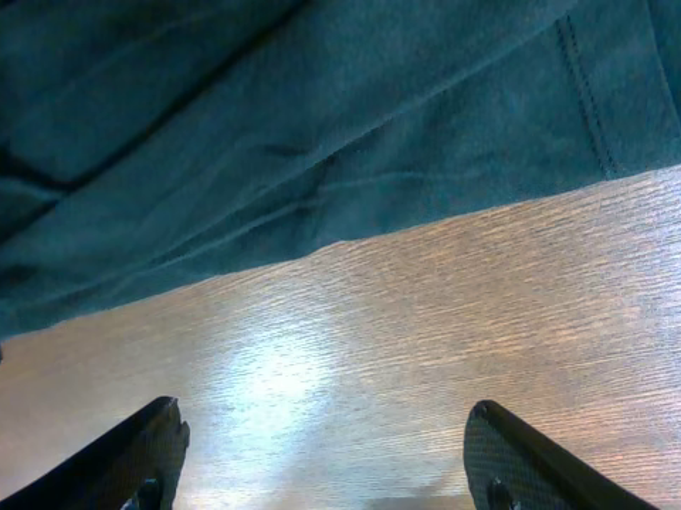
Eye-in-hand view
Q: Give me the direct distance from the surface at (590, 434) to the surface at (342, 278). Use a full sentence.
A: The actual distance between the surface at (590, 434) and the surface at (342, 278) is close to 145 millimeters.
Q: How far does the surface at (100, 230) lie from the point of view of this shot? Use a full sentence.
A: Looking through the camera, the surface at (100, 230) is about 264 millimeters away.
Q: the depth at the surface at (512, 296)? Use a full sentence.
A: Along the camera's viewing axis, the surface at (512, 296) is 211 millimeters out.
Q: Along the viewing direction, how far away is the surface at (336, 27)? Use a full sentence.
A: The surface at (336, 27) is at a depth of 175 millimeters.
